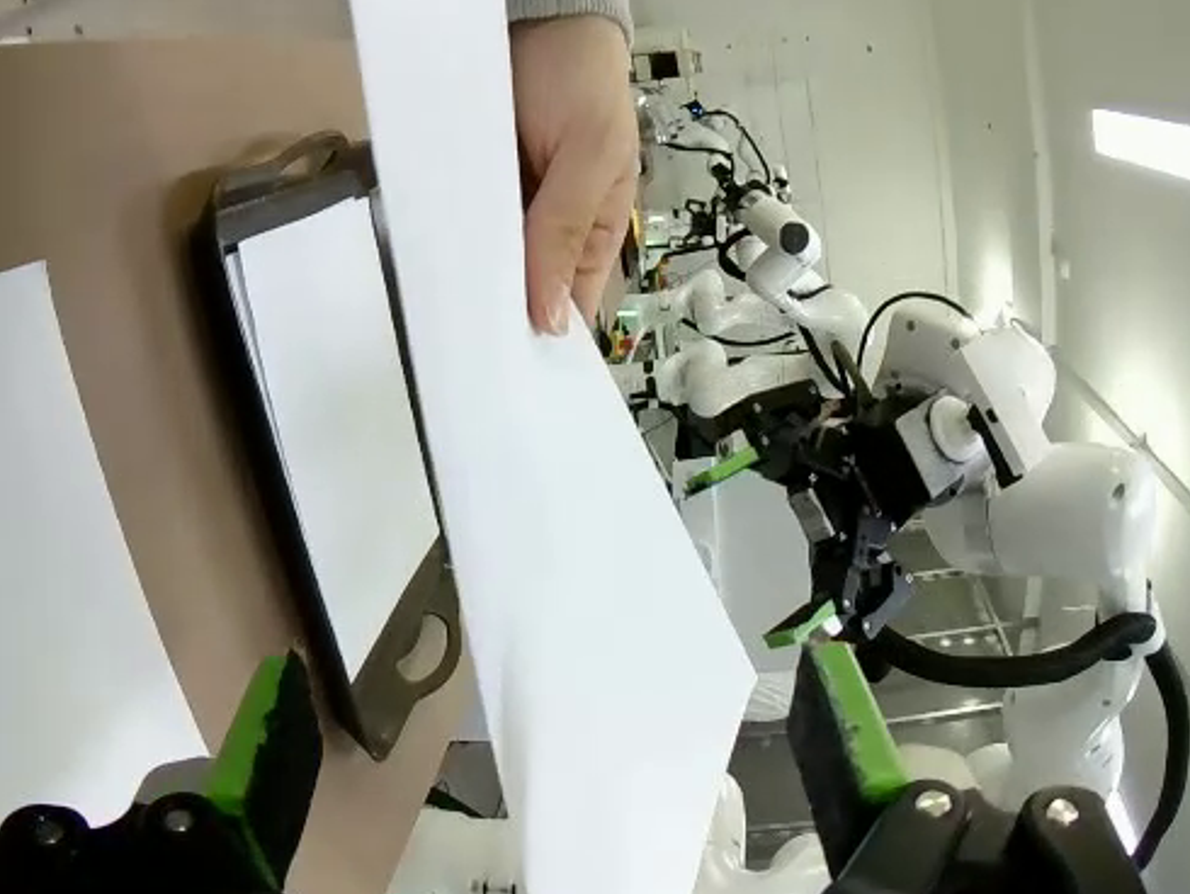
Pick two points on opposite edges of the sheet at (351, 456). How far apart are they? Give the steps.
Actual span ≈ 29.5 cm
Edges: (300, 218), (386, 617)
Span in the image = √((386 − 300)² + (617 − 218)²) = 408 px
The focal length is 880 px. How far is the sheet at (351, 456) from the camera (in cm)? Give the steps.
Depth = focal length × actual span / span in the image = 880 × 29.5 / 408 = 63.6 cm
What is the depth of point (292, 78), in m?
0.577
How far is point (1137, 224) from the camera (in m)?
2.550
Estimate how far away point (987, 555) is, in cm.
56.4
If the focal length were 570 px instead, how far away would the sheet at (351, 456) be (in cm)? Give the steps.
Depth = focal length × actual span / span in the image = 570 × 29.5 / 408 = 41.2 cm
